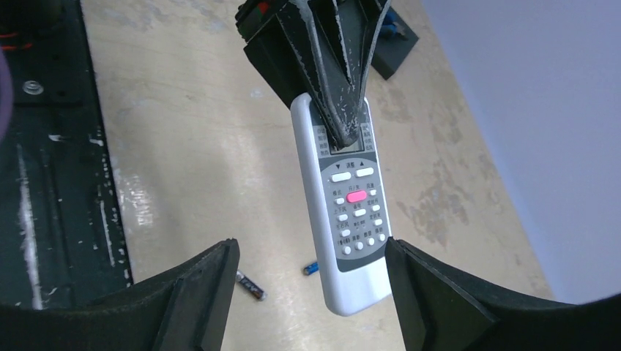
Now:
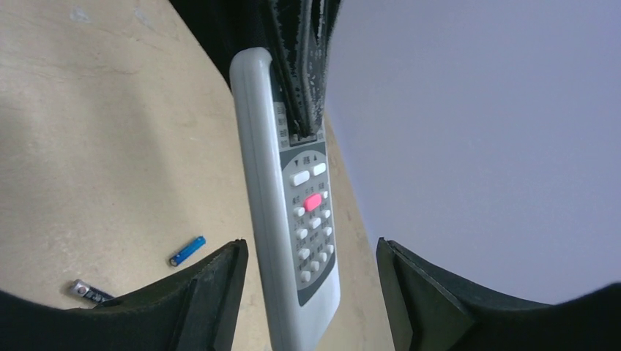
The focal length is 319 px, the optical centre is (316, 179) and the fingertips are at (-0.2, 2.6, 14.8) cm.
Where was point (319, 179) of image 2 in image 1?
[367, 180]
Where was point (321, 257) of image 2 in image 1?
[367, 240]
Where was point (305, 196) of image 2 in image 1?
[349, 191]
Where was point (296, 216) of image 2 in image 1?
[336, 204]
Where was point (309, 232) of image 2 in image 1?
[351, 217]
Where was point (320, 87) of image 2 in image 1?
[354, 111]
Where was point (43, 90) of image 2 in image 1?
[231, 143]
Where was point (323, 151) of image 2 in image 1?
[372, 158]
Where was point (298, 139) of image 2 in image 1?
[337, 149]
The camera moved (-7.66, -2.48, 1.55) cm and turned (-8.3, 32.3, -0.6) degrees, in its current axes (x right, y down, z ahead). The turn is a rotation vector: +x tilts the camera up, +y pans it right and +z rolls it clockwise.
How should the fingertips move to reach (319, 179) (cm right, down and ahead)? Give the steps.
In image 1: (367, 180)
Lens distortion: small
Corrected for the turn = (367, 180) rotated by (8.3, -32.3, 0.6) degrees = (179, 130)
Disparity in x = 179 - 319 = -140 px
Pixels from centre = 179 - 316 = -137 px
Depth = (focal length · move right - pixels from centre · move ahead) / disparity = (319 · (-7.66) - (-137) · 1.55) / (-140) = (-2443.54 - (-212.35)) / (-140) = -2231.19 / (-140) = 15.9 cm
Right of the camera = (x - centre x) · depth / focal length = (319 - 316) · 15.9 / 319 = 0.1 cm
Down from the camera = (y - centre y) · depth / focal length = (179 - 179) · 15.9 / 319 = 0.0 cm
From the fingertips = (right, down, depth) - fingertips = (0.1, 0.0, 15.9) - (-0.2, 2.6, 14.8) = (0.3, -2.6, 1.1) cm
Is that point where the fingertips would close? no
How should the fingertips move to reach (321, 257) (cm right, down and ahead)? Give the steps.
In image 1: (367, 240)
Lens distortion: small
Corrected for the turn = (367, 240) rotated by (8.3, -32.3, 0.6) degrees = (179, 194)
Disparity in x = 179 - 321 = -142 px
Pixels from centre = 179 - 316 = -137 px
Depth = (focal length · move right - pixels from centre · move ahead) / disparity = (319 · (-7.66) - (-137) · 1.55) / (-142) = (-2443.54 - (-212.35)) / (-142) = -2231.19 / (-142) = 15.7 cm
Right of the camera = (x - centre x) · depth / focal length = (321 - 316) · 15.7 / 319 = 0.2 cm
Down from the camera = (y - centre y) · depth / focal length = (257 - 179) · 15.7 / 319 = 3.8 cm
From the fingertips = (right, down, depth) - fingertips = (0.2, 3.8, 15.7) - (-0.2, 2.6, 14.8) = (0.4, 1.2, 0.9) cm
Is that point where the fingertips would close? maybe
